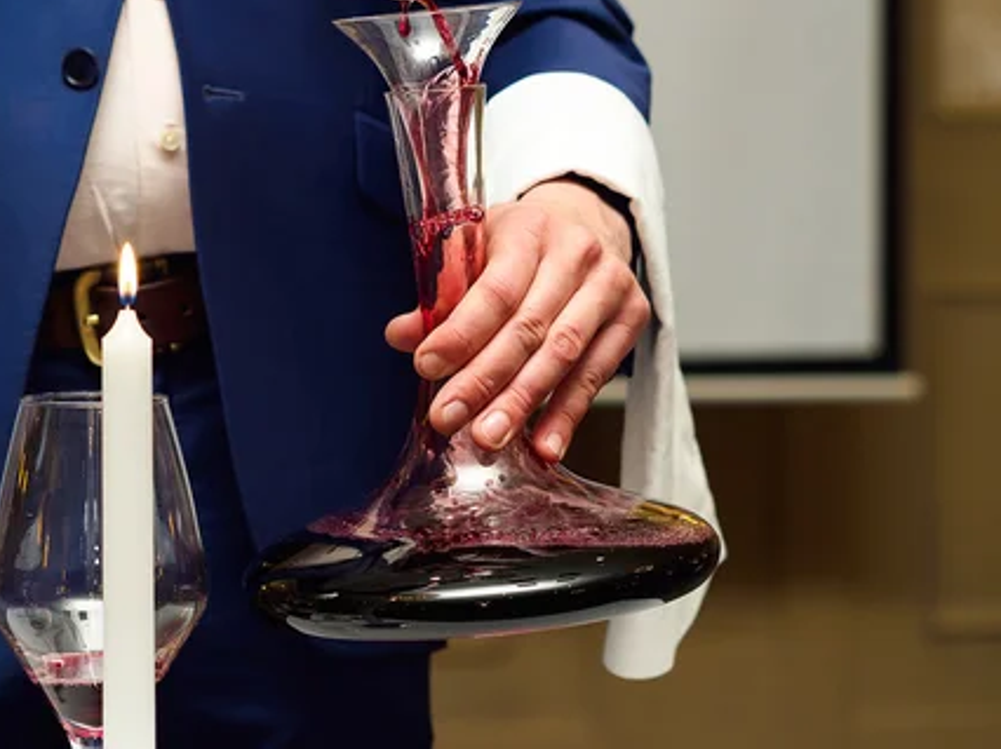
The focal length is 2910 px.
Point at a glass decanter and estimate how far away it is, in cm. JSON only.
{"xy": [452, 484], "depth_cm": 131.4}
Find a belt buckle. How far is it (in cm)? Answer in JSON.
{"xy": [88, 315], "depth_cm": 167.7}
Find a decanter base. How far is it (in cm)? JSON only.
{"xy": [466, 588], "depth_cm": 121.2}
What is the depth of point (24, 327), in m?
1.66
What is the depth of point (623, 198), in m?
1.56
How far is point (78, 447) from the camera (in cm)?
126.7
